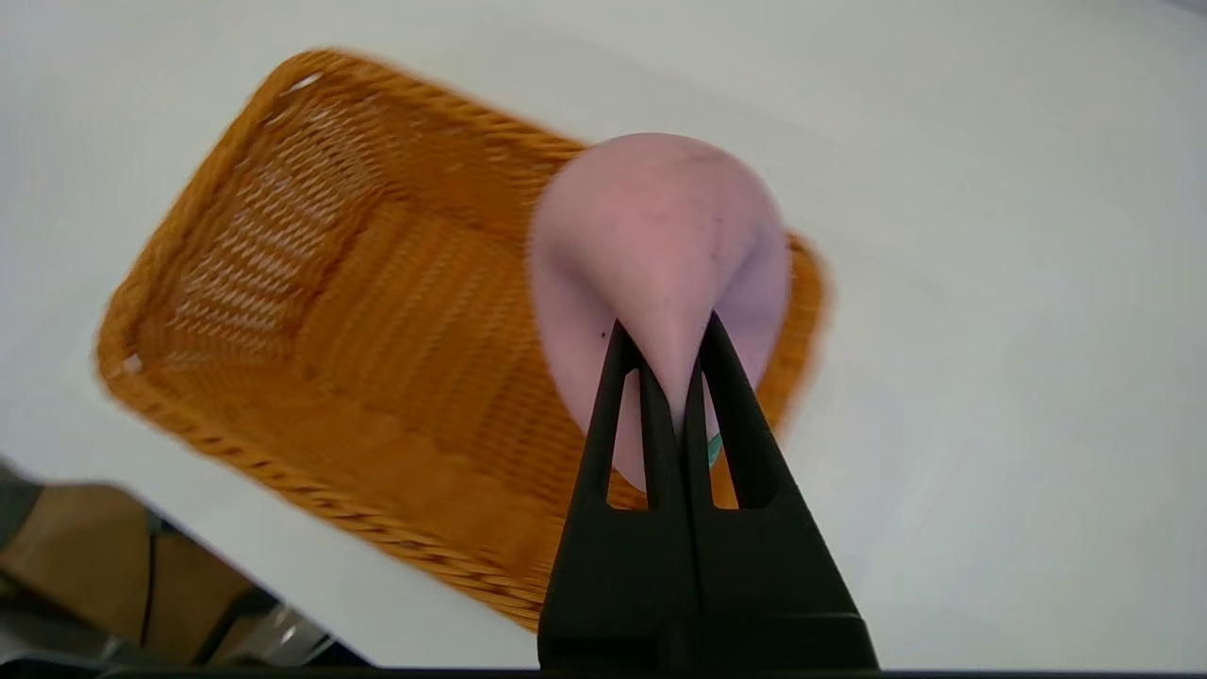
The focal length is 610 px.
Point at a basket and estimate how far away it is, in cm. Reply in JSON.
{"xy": [311, 310], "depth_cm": 35.3}
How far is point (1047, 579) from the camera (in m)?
0.29
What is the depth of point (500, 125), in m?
0.29
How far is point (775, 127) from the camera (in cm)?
37.9
